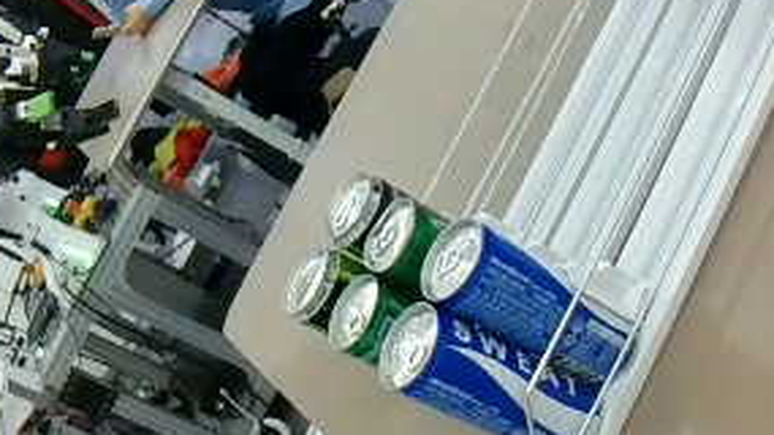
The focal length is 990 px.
To end up at the rack located at x=620, y=159, should the green can located at x=397, y=243 be nudged left or right? right
which way does the rack located at x=620, y=159 need to move to get to the blue can located at x=441, y=362? left or right? left
Is a gripper opening of 3.1 inches wide enough to fit around the blue can located at x=441, y=362? yes
If the robot picked up the blue can located at x=441, y=362, which way would it have to carry it in the image to reach the rack located at x=620, y=159, down or up? up
To be placed on the blue can located at x=441, y=362, does the green can located at x=397, y=243 have to go down or up in the frame? down
